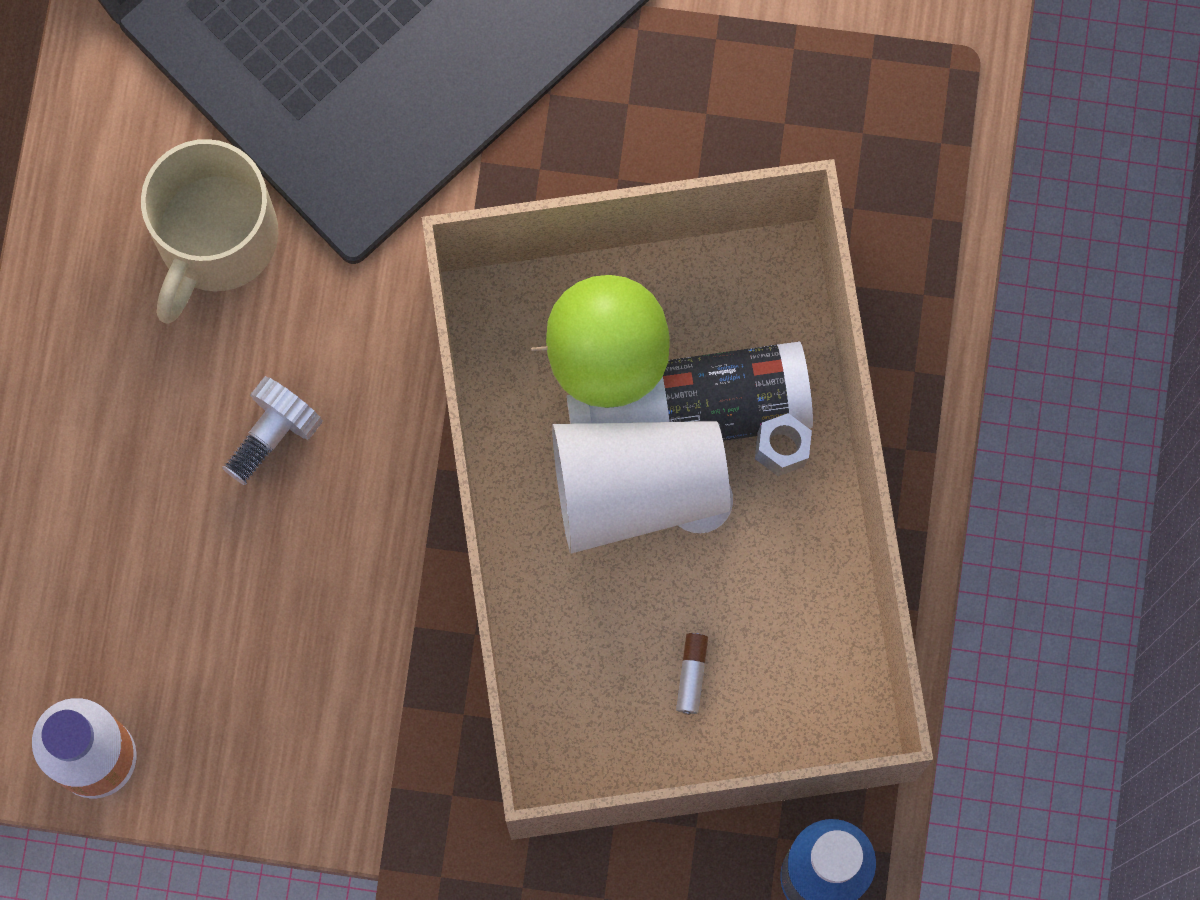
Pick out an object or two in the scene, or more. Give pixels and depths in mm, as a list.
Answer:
- nut (789, 430): 2189 mm
- bottle (719, 392): 2190 mm

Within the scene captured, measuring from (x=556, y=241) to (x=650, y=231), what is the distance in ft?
0.20

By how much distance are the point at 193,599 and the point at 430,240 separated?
0.29 m

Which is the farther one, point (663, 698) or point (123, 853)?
point (123, 853)

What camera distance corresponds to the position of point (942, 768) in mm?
3053

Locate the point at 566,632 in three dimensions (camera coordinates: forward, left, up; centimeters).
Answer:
(221.6, 2.1, -11.7)

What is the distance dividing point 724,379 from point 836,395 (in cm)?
9.3

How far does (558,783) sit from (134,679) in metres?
0.28

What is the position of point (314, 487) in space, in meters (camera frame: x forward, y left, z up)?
(2.241, 0.185, -0.024)

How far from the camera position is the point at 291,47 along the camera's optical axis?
90.08 inches

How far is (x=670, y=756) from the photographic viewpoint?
2.20m

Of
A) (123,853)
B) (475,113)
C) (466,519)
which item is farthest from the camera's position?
(123,853)

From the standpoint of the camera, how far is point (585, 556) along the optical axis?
2226 millimetres

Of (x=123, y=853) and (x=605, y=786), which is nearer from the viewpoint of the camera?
(x=605, y=786)

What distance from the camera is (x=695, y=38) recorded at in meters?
2.30

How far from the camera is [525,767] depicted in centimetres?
219.8

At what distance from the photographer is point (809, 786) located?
213.3 centimetres

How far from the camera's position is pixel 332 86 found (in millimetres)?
2283
